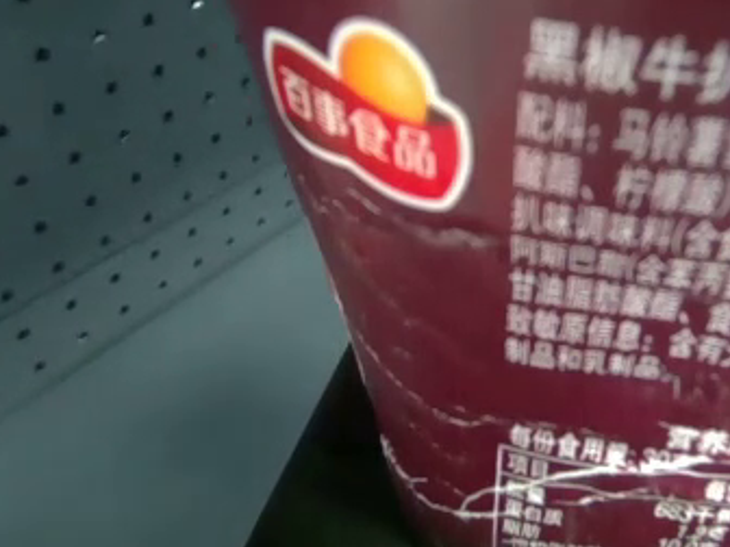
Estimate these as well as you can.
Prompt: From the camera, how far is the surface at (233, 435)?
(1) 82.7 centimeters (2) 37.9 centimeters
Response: 2

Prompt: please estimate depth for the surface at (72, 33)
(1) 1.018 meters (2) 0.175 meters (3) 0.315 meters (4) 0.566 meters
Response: 3

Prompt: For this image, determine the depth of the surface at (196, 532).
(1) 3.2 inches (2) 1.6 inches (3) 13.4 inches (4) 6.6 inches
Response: 3

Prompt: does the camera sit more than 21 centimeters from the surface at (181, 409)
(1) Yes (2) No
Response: 1

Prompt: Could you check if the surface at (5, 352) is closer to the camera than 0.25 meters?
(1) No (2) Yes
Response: 1

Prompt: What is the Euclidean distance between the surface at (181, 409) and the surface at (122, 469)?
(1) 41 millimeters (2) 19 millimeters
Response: 1

